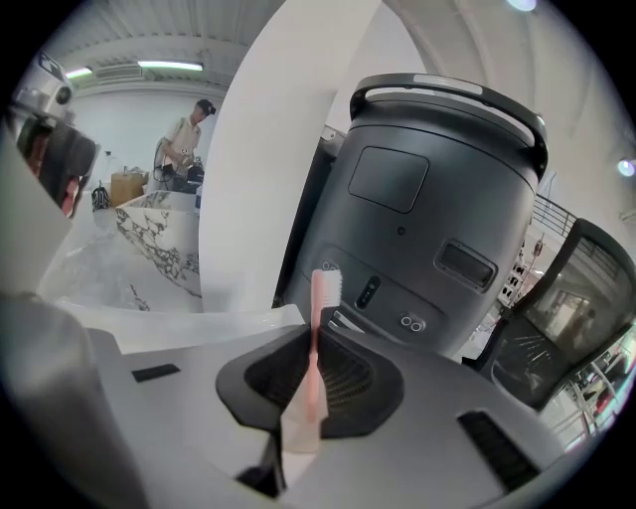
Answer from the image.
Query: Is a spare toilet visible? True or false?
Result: False.
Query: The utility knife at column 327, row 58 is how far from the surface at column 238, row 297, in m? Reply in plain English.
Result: I don't see a utility knife.
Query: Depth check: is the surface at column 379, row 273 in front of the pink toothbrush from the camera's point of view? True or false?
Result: False.
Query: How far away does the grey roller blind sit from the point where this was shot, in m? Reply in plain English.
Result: The camera can't see the grey roller blind from here.
